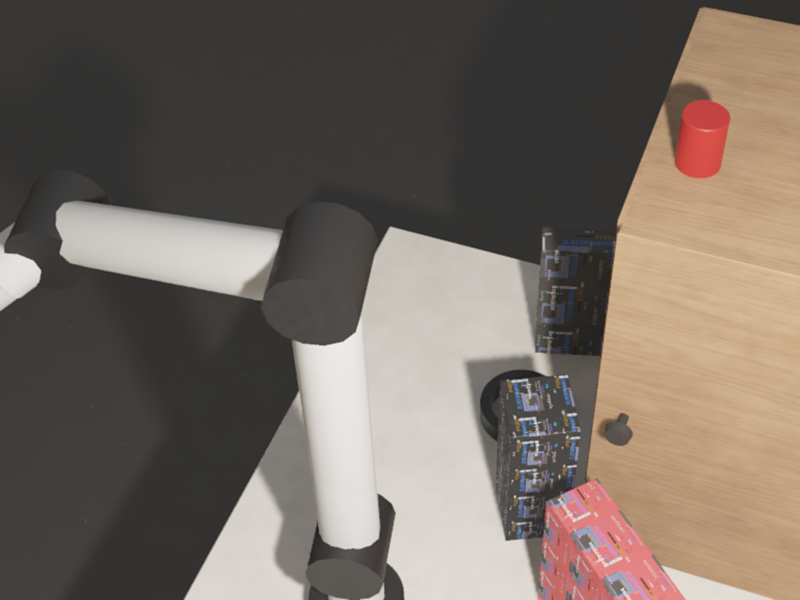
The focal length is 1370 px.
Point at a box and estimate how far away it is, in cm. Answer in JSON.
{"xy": [573, 290], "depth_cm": 162.7}
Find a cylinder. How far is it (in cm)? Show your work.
Pixel: (702, 139)
Edges: (696, 177), (708, 101)
Size in pixels = sqrt((708 - 696)^2 + (177 - 101)^2) = 77 px
Physical size ≈ 6.7 cm
Depth = focal length * physical size / size in pixels = 1370 * 6.7 / 77 = 119.2 cm
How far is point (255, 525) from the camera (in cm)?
156.0
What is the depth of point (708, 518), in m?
1.414
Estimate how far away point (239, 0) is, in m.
3.487
